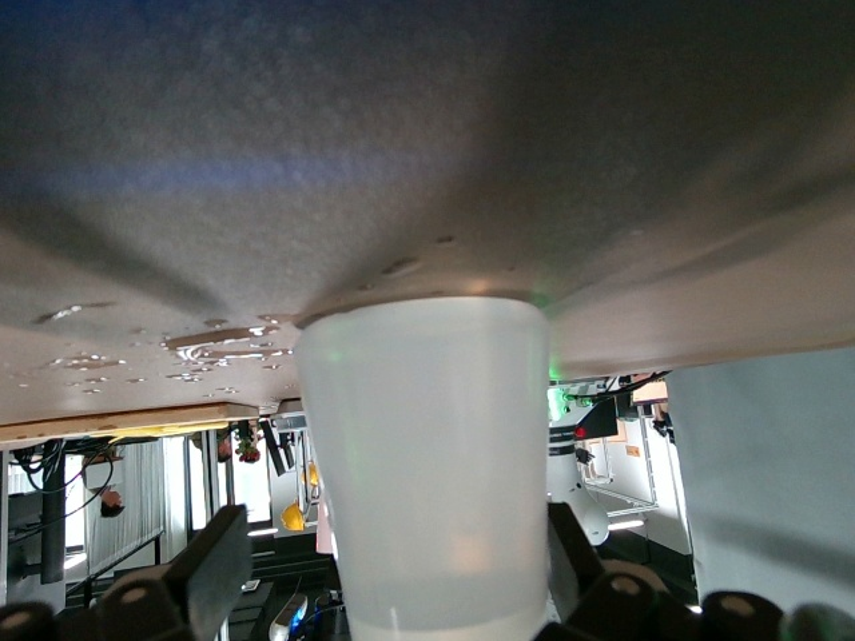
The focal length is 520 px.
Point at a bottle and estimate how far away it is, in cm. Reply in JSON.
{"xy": [425, 468], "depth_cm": 11.1}
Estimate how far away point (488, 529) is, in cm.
11.3
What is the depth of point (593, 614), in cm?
9.5
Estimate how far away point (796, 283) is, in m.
0.144
